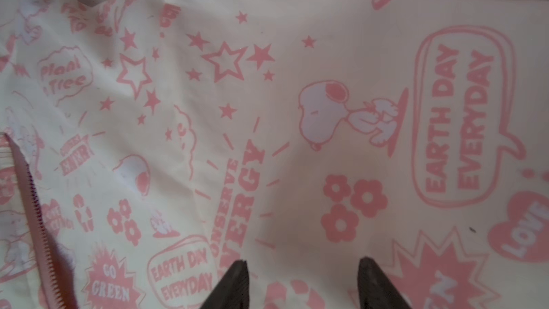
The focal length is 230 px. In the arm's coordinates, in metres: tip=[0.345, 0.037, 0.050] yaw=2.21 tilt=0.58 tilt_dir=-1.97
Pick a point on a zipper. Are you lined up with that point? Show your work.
Zipper: at (56, 275)
Spot straight below the gripper: (314, 258)
Offset right in the picture: about -0.225 m
Offset up in the picture: about -0.046 m
Picture right, in the arm's axes = (cos(yaw), sin(yaw)) = (cos(2.21), sin(2.21)) = (-0.597, 0.803)
Picture up, in the arm's axes = (-sin(yaw), cos(yaw)) = (-0.803, -0.597)
Move = offset right * picture right + offset up * picture up = -0.225 * (-0.597, 0.803) + (-0.046) * (-0.803, -0.597) = (0.171, -0.153) m
Target = tip + move = (0.345, 0.037) + (0.171, -0.153) = (0.516, -0.116) m
Distance to move = sqrt(0.171^2 + (-0.153)^2) = 0.229 m
Lined up (within 0.02 m)? 0.229 >= 0.02, so no
